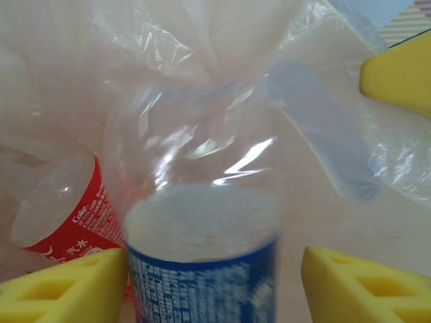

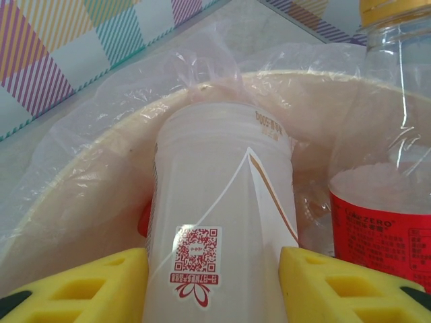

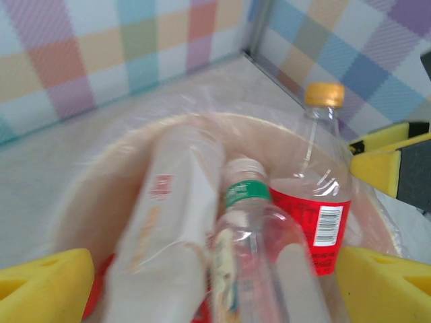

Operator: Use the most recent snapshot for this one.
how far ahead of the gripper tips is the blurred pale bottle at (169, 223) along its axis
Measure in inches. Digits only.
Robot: 3.0
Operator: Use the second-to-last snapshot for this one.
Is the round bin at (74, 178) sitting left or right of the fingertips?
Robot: left
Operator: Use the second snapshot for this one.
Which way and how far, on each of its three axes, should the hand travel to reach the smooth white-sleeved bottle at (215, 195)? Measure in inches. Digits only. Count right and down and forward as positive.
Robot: +0.0, -0.8, +0.5
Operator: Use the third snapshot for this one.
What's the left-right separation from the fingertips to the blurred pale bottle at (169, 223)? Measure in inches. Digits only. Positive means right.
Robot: -1.2
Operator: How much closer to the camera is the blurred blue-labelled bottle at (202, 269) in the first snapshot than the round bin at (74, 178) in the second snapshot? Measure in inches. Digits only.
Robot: 2.3
